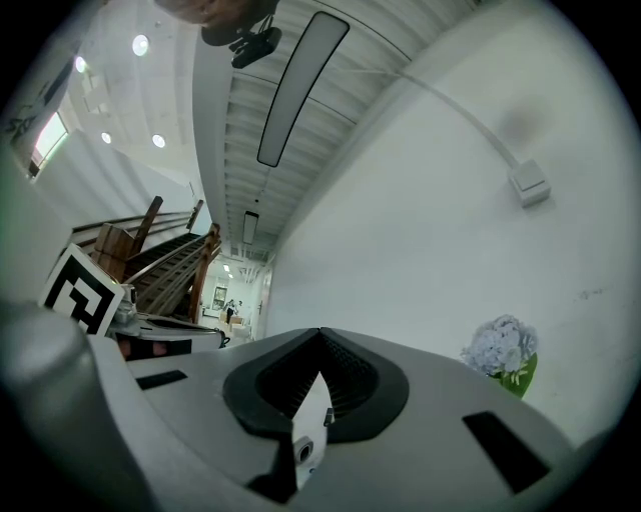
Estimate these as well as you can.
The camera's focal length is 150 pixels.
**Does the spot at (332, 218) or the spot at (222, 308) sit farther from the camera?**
the spot at (222, 308)

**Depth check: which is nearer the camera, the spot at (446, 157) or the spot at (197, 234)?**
the spot at (446, 157)

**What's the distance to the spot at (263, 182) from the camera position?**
1.80 metres

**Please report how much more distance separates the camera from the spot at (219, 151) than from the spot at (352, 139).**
0.19 metres

